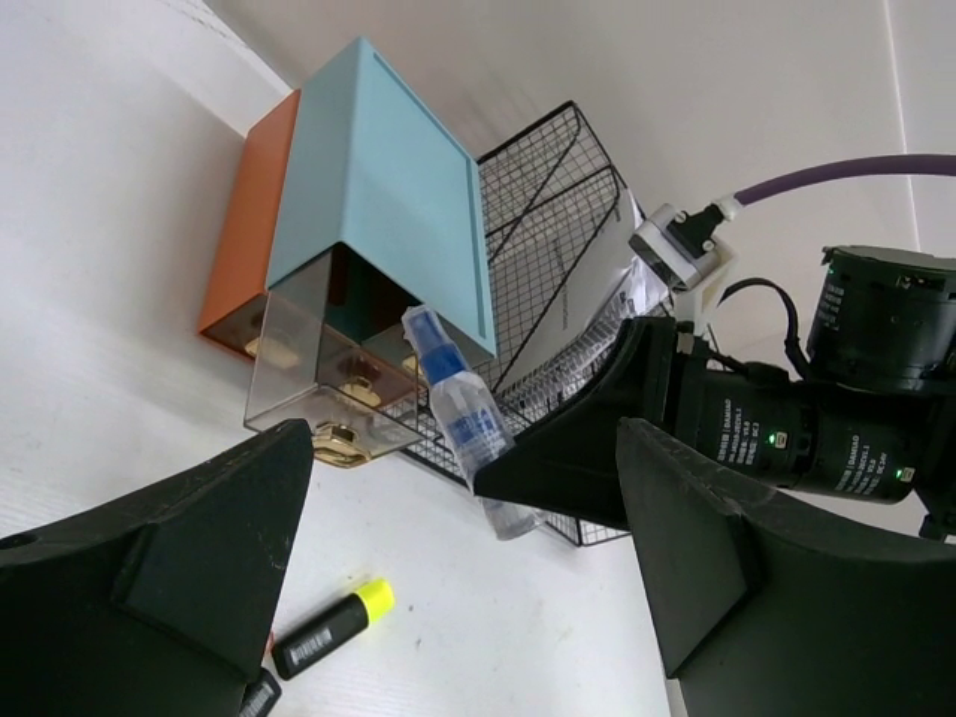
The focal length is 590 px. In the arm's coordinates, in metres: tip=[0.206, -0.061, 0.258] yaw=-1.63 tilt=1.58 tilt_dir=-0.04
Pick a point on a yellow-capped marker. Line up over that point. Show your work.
Yellow-capped marker: pixel (360, 608)
Where the gripper would land: (13, 618)
Error right in the picture ≈ 0.197 m
Error up in the picture ≈ 0.054 m
Picture right, in the arm's axes = (cos(yaw), sin(yaw)) = (cos(-1.63), sin(-1.63)) = (-0.059, -0.998)
Picture up, in the arm's axes = (-sin(yaw), cos(yaw)) = (0.998, -0.059)
Move = error right × picture right + error up × picture up = 0.197 × (-0.059, -0.998) + 0.054 × (0.998, -0.059) = (0.042, -0.200) m
New position = tip + move = (0.206, -0.061) + (0.042, -0.200) = (0.248, -0.261) m
Distance to move = √(0.042² + (-0.200)²) = 0.204 m
Lined up before moving (within 0.02 m)? 0.204 ≥ 0.02, so no
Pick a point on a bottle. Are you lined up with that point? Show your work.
Bottle: pixel (466, 414)
Where the gripper would land: (13, 618)
Error right in the picture ≈ 0.096 m
Error up in the picture ≈ 0.093 m
Picture right, in the arm's axes = (cos(yaw), sin(yaw)) = (cos(-1.63), sin(-1.63)) = (-0.059, -0.998)
Picture up, in the arm's axes = (-sin(yaw), cos(yaw)) = (0.998, -0.059)
Move = error right × picture right + error up × picture up = 0.096 × (-0.059, -0.998) + 0.093 × (0.998, -0.059) = (0.087, -0.101) m
New position = tip + move = (0.206, -0.061) + (0.087, -0.101) = (0.293, -0.162) m
Distance to move = √(0.087² + (-0.101)²) = 0.133 m
Lined up (within 0.02 m)? 0.133 ≥ 0.02, so no
